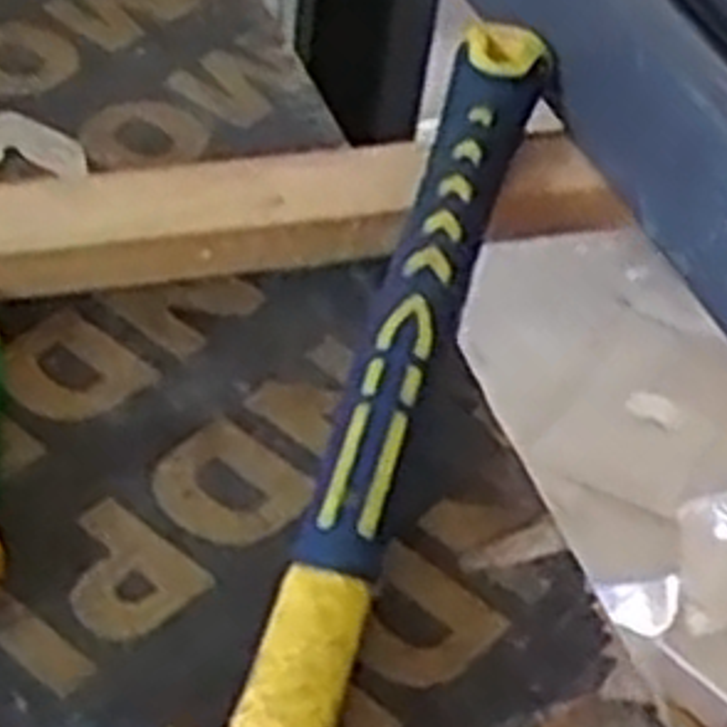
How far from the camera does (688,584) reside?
4.516 ft

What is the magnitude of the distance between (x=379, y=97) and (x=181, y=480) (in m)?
0.316

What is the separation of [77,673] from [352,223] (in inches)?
5.78

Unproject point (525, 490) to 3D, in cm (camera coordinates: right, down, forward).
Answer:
(3.7, 2.9, 35.8)

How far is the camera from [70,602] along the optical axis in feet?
1.051

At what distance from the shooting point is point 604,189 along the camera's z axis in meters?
0.416

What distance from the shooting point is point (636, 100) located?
15.60 inches

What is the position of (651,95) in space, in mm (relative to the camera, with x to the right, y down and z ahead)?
(71, -65, 393)

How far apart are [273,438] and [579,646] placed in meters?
0.087

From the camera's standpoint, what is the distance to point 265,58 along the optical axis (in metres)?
0.469

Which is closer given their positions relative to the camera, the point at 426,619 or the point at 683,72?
the point at 426,619

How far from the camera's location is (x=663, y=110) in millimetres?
388

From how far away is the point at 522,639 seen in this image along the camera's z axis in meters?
0.326

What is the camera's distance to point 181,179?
1.302 feet

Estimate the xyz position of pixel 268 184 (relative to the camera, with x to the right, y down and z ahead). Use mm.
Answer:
(-25, -45, 402)

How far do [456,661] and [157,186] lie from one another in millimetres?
147

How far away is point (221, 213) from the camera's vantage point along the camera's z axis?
392 mm

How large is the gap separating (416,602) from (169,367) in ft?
0.295

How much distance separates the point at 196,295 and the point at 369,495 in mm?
101
